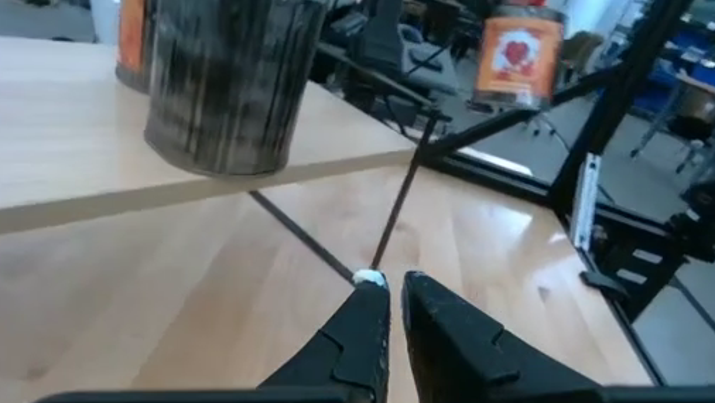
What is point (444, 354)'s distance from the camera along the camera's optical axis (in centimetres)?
7.5

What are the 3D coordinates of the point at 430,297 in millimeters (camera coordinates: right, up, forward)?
(14, -19, 89)

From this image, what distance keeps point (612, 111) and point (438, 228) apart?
1.086 ft

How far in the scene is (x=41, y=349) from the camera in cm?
26.7

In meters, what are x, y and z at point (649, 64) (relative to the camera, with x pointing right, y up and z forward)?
(0.403, 0.189, 0.635)

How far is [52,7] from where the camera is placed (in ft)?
11.792

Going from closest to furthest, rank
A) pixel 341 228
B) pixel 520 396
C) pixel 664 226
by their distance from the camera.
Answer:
pixel 520 396 < pixel 341 228 < pixel 664 226

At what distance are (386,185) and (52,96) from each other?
440 mm

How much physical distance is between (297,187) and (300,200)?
0.100 feet

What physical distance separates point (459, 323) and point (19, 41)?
13.60 inches

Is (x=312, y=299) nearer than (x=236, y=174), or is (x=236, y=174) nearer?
(x=236, y=174)

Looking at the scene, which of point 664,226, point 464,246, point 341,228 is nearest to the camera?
point 341,228

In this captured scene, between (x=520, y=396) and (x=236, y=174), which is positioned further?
(x=236, y=174)

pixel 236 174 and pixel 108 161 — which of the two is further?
pixel 236 174

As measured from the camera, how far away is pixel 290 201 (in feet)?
1.696

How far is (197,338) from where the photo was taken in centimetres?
31.2

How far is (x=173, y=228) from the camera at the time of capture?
1.341 ft

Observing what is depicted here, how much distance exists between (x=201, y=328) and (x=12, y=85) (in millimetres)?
188

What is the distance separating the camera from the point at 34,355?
26.3cm

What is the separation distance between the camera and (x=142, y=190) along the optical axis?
0.645 feet

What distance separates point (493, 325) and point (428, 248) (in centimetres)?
44.9

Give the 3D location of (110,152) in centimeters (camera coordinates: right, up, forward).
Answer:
(-11.6, 2.3, 21.3)

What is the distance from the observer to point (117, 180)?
0.642 feet
